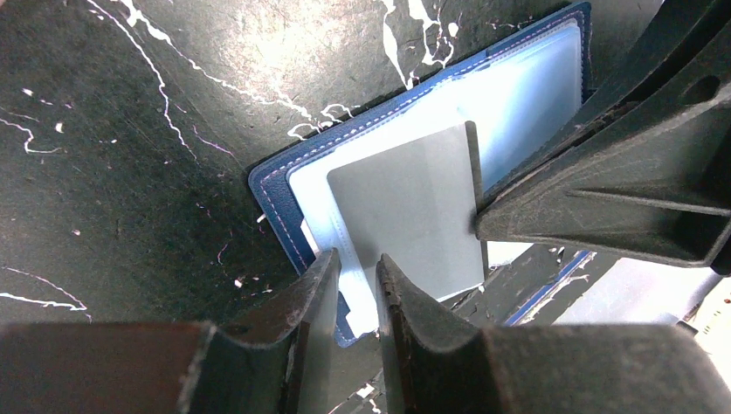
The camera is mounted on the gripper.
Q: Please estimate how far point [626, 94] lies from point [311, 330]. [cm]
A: It comes to 12.8 cm.
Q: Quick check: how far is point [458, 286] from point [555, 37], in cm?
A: approx 11.7 cm
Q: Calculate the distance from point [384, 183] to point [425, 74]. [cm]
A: approx 4.2 cm
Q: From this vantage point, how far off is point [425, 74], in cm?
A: 13.8 cm or so.
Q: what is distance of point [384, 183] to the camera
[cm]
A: Looks like 14.3 cm.
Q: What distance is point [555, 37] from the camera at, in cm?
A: Point [555, 37] sits about 15.7 cm away.
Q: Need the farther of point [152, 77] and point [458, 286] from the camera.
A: Farther: point [458, 286]
